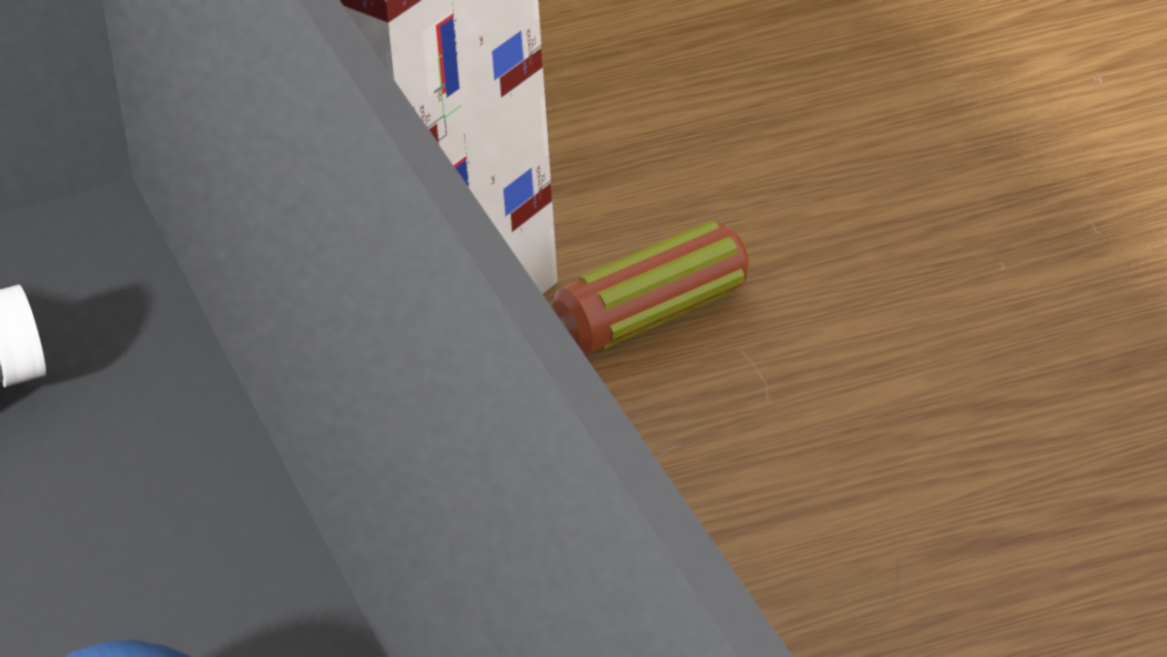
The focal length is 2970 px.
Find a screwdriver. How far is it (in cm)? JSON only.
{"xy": [652, 286], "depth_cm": 95.9}
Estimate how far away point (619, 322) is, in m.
0.956
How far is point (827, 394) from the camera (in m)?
0.943
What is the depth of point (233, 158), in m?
0.863
